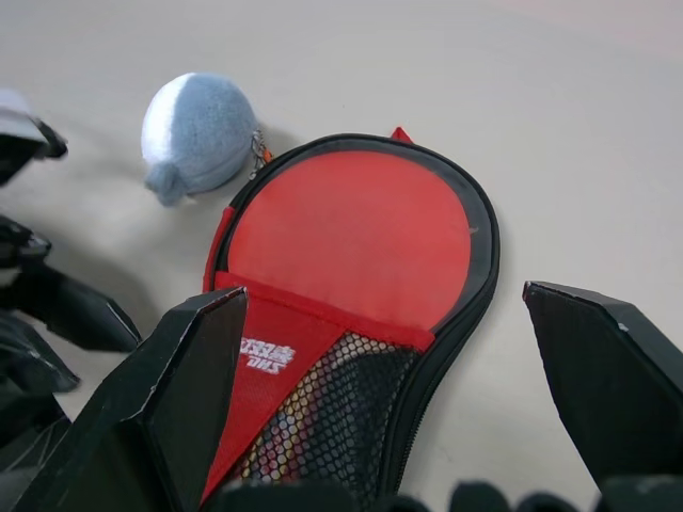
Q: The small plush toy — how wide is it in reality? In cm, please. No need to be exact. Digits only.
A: 8
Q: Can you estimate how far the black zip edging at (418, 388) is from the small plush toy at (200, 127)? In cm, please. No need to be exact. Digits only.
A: 19
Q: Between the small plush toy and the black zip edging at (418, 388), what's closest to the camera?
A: black zip edging
